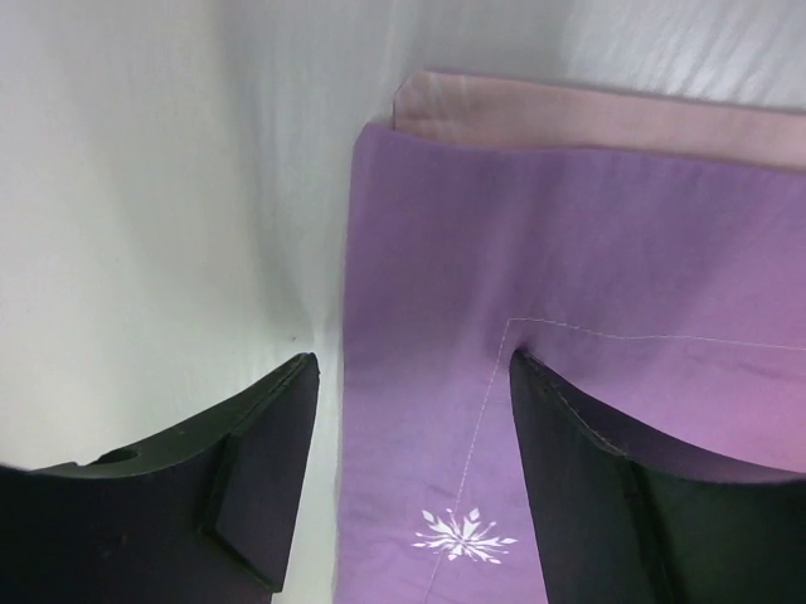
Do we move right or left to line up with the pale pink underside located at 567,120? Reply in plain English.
Looks like right.
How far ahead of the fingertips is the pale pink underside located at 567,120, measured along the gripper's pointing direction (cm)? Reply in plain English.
1.4cm in the pointing direction.
